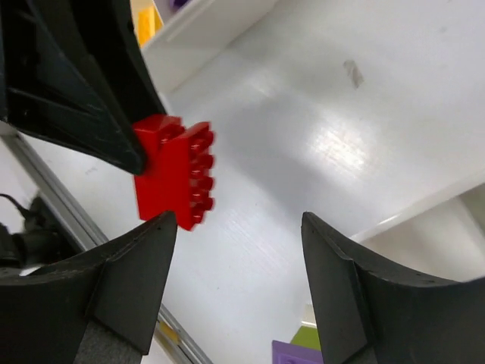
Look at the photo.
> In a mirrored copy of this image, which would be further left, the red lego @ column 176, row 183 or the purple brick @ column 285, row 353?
The purple brick.
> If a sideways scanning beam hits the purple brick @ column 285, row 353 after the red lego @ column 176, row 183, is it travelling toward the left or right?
Right.
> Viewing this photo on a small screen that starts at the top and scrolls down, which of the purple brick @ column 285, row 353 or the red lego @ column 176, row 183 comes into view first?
The red lego.
